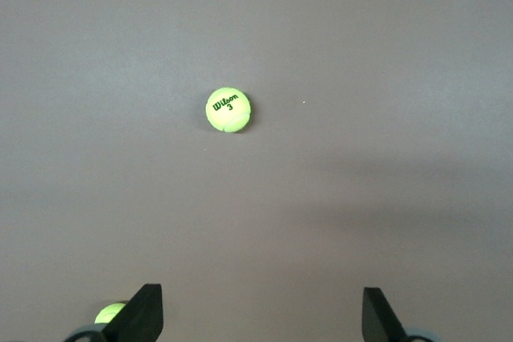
Input: how far do I still have to push forward to be even with the ball at pixel x=227, y=107
Answer in mm. Return JSON.
Output: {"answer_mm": 355}
Input: How should I move — left/right, up/down — so the gripper aims at the ball at pixel x=227, y=107? Answer in mm. Return JSON. Positive means right and up.
Output: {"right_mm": -75, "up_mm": 135}
